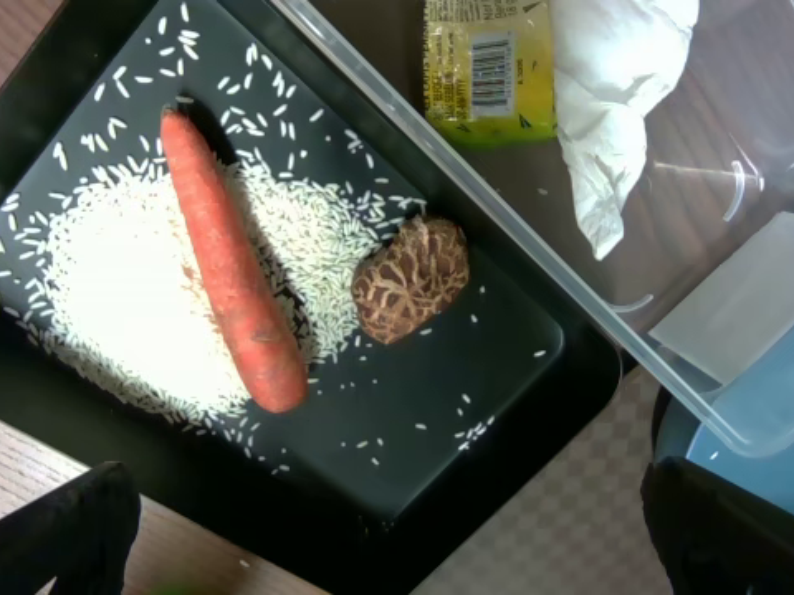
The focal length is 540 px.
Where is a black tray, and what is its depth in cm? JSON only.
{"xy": [358, 523], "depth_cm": 30.8}
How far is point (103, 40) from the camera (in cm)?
20.0
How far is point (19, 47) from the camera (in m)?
0.20
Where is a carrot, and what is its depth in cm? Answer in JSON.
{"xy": [262, 344], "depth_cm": 22.9}
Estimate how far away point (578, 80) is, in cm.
22.7
